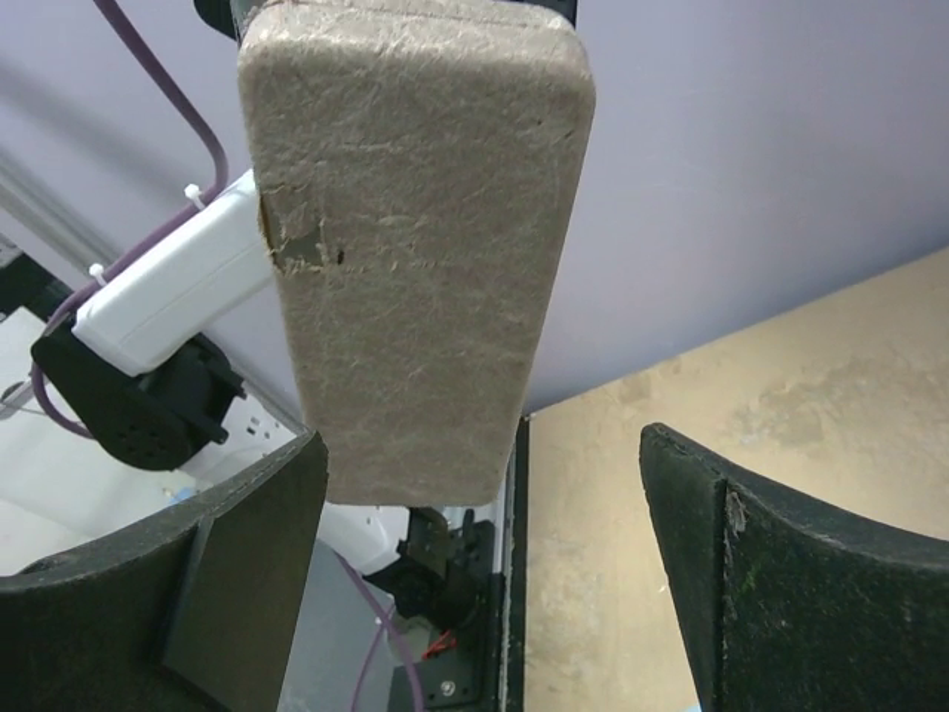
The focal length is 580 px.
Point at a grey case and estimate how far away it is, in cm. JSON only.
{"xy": [420, 126], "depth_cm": 10.6}
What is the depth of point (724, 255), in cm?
63.7
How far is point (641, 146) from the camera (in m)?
0.569
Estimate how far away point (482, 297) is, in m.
0.142
